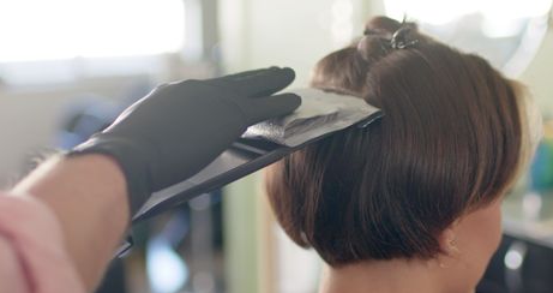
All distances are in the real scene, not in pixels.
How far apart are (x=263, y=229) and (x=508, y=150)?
2.19 meters

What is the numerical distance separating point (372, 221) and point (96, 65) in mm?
3995

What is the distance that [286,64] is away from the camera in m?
3.20

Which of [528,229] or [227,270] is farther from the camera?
[227,270]

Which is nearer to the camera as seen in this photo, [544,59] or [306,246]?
[306,246]

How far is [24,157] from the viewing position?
4449 mm

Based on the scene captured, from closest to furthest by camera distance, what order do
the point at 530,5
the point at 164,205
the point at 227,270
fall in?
the point at 164,205
the point at 530,5
the point at 227,270

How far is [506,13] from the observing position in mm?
2820

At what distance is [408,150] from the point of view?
0.96 m

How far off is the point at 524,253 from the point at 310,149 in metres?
1.31

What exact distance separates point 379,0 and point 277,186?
7.55 ft

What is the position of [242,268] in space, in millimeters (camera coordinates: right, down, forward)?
(-144, 522, 3636)

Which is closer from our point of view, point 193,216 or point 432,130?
point 432,130

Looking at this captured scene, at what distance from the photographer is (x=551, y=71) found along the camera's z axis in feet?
8.99

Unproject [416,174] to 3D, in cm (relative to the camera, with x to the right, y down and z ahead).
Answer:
(16, 3, 97)

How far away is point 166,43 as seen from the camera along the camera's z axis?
4.84 metres

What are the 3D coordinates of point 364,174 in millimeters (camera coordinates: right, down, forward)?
(103, 33, 990)

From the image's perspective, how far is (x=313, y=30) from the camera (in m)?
3.28

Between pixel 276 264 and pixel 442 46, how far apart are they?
7.46 ft

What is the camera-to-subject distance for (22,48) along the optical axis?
4.59 metres

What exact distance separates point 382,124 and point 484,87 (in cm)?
14

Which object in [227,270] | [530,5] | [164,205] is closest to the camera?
[164,205]

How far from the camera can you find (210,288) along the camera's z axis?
13.5 feet
